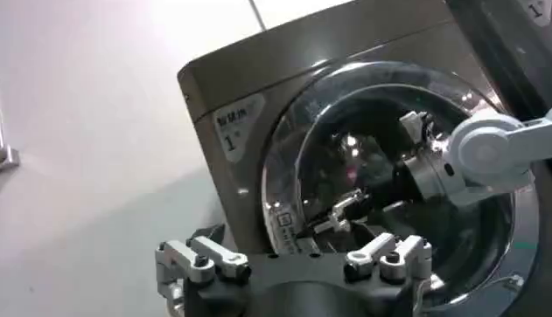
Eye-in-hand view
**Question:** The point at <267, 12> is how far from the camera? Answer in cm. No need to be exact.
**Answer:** 161 cm

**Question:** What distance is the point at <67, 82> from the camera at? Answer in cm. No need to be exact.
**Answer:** 137 cm

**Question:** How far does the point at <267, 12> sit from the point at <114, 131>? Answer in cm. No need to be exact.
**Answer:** 102 cm

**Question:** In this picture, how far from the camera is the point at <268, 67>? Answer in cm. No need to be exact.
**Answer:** 64 cm

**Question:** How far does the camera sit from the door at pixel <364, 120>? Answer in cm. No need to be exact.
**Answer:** 61 cm

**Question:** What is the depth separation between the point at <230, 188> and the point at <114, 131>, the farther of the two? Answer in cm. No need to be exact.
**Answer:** 73 cm

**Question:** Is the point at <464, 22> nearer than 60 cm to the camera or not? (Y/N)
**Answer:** N

